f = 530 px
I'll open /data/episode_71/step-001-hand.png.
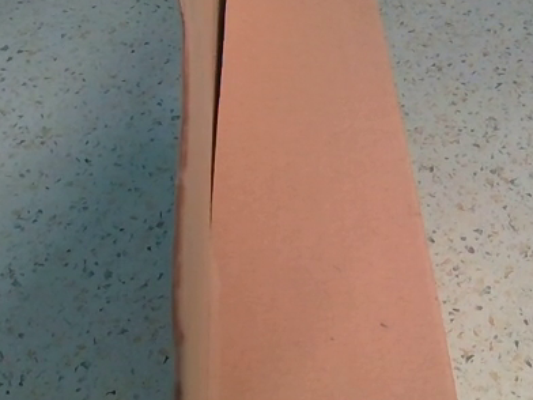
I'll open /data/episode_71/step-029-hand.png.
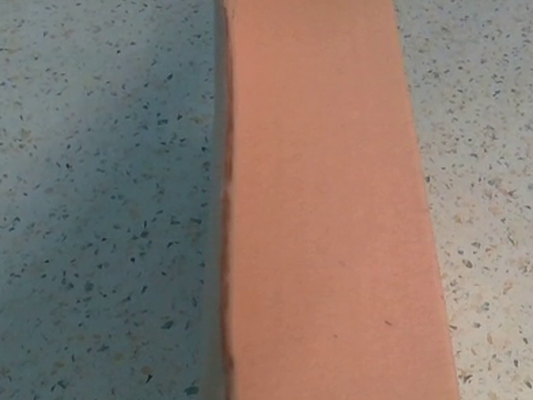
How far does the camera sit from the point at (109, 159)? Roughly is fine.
It's about 0.24 metres away.

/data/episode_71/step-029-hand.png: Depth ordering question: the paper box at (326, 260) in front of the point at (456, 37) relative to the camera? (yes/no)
yes

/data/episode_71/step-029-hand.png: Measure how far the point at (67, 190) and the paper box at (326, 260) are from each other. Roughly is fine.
Around 0.17 metres, point to point.

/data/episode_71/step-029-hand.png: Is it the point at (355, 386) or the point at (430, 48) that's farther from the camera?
It's the point at (430, 48).

